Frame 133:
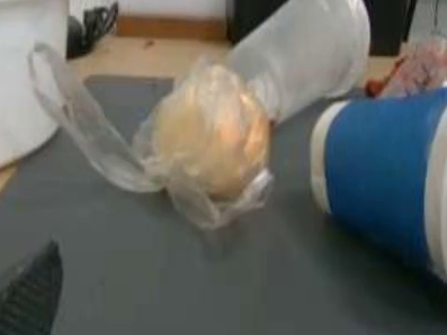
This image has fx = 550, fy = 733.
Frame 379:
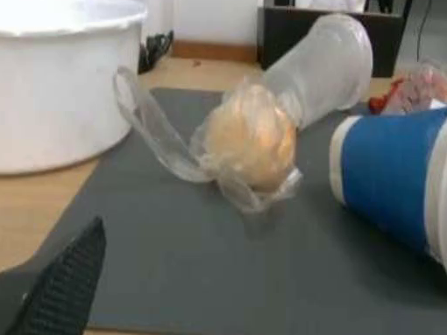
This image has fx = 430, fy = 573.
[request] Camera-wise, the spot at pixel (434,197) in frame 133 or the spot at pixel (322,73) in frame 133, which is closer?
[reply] the spot at pixel (434,197) in frame 133
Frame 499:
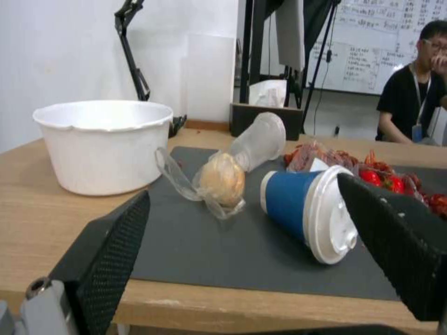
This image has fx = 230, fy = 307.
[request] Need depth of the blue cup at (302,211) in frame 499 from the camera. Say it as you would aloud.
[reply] twenty-six centimetres
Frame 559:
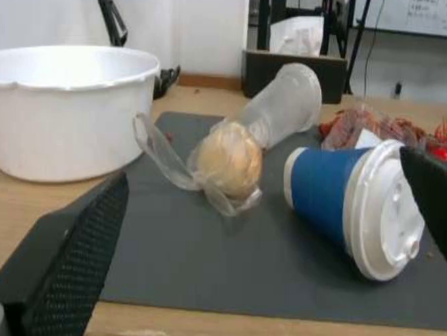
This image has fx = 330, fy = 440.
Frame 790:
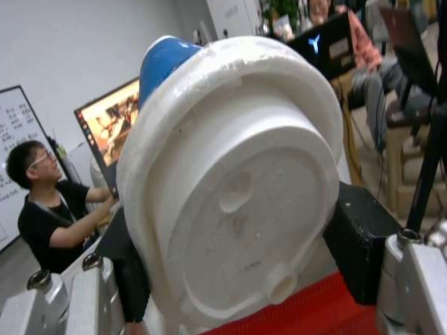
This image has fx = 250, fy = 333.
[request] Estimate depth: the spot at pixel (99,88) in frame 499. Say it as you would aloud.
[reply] eighty centimetres
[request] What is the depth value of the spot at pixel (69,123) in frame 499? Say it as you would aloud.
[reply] forty-four centimetres
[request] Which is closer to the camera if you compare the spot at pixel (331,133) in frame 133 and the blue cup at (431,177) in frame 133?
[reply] the blue cup at (431,177) in frame 133
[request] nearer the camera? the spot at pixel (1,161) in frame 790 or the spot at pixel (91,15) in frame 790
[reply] the spot at pixel (1,161) in frame 790
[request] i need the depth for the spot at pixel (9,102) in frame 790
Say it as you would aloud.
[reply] two hundred eleven centimetres
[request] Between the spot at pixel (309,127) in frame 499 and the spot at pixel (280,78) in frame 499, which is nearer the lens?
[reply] the spot at pixel (280,78) in frame 499
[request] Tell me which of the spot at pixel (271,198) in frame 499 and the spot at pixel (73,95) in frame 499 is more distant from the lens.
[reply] the spot at pixel (73,95) in frame 499
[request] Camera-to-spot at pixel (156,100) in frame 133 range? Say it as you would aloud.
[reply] fifty-one centimetres
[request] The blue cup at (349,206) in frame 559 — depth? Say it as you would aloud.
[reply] twenty-six centimetres
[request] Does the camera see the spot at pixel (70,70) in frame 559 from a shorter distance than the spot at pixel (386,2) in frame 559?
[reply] yes
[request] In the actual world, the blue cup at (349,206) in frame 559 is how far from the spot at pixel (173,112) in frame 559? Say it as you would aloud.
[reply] forty-two centimetres
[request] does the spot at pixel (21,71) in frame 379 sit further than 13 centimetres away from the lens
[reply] yes
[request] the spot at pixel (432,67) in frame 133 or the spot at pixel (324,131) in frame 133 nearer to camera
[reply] the spot at pixel (324,131) in frame 133
